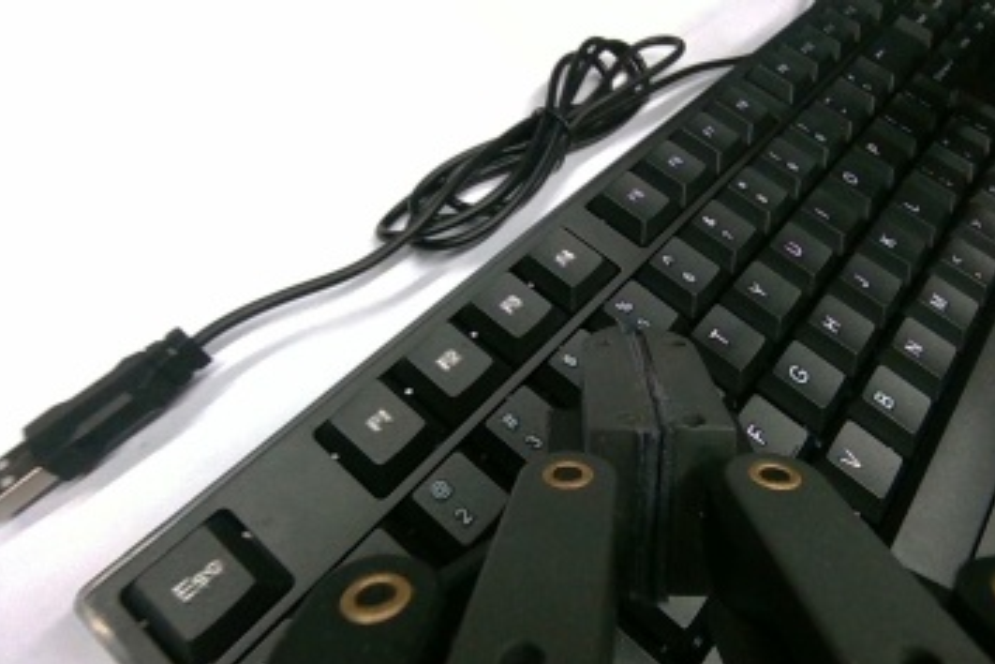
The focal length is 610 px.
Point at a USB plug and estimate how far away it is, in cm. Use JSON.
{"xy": [77, 431], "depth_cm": 12.0}
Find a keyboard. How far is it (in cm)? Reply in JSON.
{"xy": [853, 223], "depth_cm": 16.7}
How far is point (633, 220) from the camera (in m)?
0.155
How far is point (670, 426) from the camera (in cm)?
7.5
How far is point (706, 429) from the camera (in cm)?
7.5
